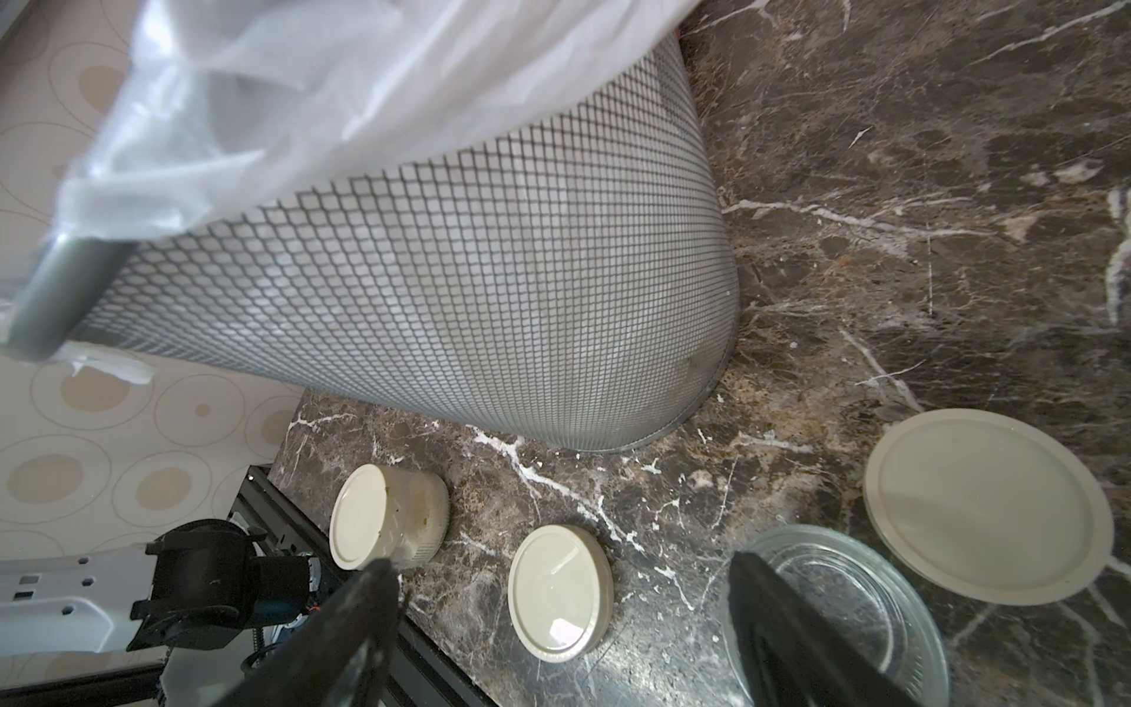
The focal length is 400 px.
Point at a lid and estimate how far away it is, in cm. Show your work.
Pixel: (987, 506)
Edges: (960, 593), (1018, 421)
Span in pixels = √((1018 - 960)² + (593 - 421)²) = 182 px
True span ≈ 7.7 cm
Distance from the camera = focal length × true span / span in pixels = 400 × 7.7 / 182 = 16.9 cm
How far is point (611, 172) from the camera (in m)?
0.140
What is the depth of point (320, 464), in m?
0.544
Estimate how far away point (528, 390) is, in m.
0.186
